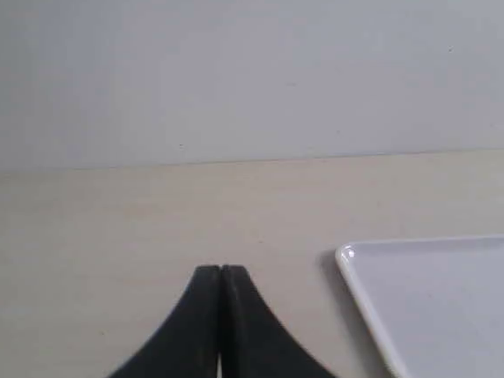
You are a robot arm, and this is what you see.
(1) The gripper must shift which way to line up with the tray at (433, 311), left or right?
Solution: Right.
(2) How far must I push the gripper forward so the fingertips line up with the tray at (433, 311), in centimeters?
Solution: 22.5 cm forward.
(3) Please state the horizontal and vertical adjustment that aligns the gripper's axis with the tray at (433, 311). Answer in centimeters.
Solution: 18.9 cm right, 17.4 cm down.
